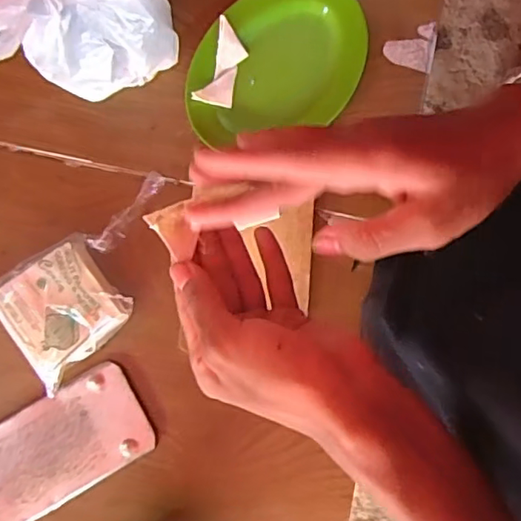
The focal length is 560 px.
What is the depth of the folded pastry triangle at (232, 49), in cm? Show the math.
Edges: (222, 14), (217, 77)
True size ~ 7.4 cm
Size in the image = sqrt((222 - 217)**2 + (77 - 14)**2) = 63 px
Distance = focal length * true size / size in the image = 560 * 7.4 / 63 = 65.8 cm
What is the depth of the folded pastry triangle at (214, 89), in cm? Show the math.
Edges: (190, 94), (233, 94)
True size ~ 4.9 cm
Size in the image = 233 - 190 = 43 px
Distance = focal length * true size / size in the image = 560 * 4.9 / 43 = 63.8 cm
